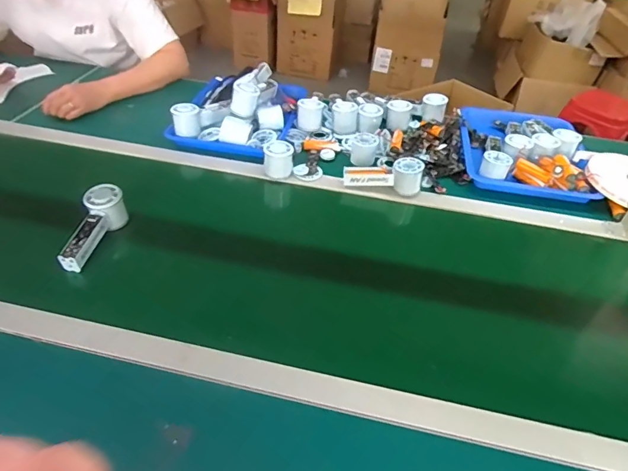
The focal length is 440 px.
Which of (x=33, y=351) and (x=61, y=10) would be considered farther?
(x=61, y=10)

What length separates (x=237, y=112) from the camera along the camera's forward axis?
966 millimetres

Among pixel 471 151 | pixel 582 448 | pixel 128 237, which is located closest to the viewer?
pixel 582 448

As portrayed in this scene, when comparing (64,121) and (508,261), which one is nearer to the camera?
(508,261)

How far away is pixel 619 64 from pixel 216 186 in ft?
7.927

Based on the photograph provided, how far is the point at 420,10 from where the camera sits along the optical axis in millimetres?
2601

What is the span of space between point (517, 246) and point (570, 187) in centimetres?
14.7

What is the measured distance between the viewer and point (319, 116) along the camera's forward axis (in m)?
0.991

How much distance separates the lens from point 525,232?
857mm

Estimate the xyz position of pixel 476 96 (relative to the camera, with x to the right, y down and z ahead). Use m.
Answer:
(0.817, -0.701, 2.233)

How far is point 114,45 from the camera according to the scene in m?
1.217

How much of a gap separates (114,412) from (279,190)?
0.532 meters

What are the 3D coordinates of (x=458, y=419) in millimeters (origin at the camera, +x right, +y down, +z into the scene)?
(171, 217, 523)

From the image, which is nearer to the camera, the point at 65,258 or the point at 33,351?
the point at 33,351

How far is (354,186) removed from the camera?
869 millimetres

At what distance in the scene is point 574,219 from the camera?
829 mm

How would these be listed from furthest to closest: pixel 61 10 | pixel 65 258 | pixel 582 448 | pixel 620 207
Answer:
pixel 61 10
pixel 620 207
pixel 65 258
pixel 582 448

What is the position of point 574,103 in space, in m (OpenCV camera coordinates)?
(1.182, -0.599, 2.011)

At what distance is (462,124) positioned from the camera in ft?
3.366

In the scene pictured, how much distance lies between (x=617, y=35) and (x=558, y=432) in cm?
255.8

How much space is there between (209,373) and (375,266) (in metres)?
0.374

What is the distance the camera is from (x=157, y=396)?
51.0cm

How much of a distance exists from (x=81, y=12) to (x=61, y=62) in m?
0.144
